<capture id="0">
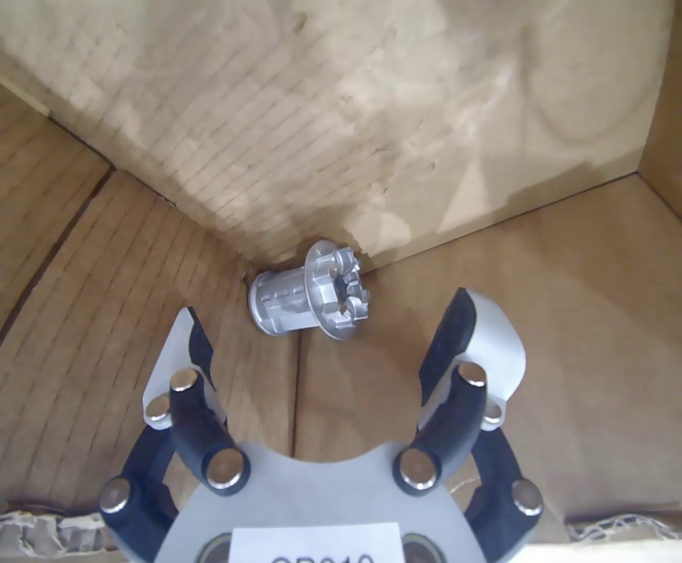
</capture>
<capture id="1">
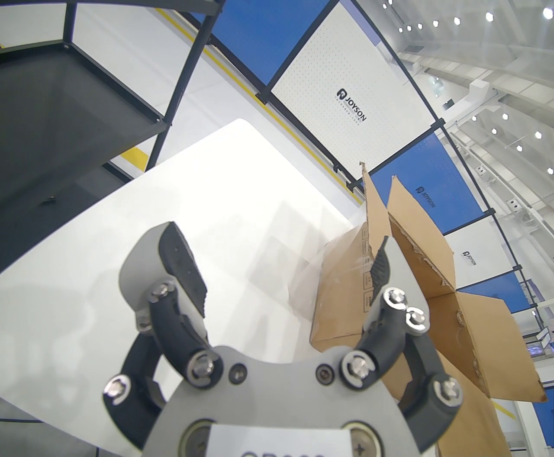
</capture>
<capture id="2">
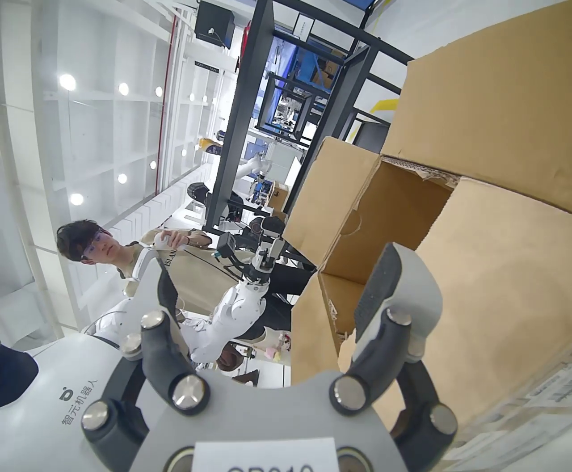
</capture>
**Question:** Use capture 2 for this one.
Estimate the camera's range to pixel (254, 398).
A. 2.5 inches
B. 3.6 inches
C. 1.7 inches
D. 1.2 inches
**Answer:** A.

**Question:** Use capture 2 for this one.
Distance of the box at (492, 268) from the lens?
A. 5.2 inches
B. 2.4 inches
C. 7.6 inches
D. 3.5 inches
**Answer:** A.

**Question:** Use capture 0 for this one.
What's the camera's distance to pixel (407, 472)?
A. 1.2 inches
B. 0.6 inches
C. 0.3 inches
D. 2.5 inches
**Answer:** D.

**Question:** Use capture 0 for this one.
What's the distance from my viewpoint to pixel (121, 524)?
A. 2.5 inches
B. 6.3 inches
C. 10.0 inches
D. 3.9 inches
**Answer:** A.

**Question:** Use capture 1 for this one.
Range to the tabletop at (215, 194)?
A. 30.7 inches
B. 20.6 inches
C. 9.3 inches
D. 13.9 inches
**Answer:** D.

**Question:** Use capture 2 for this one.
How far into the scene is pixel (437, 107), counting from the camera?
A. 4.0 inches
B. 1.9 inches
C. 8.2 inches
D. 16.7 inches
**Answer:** C.

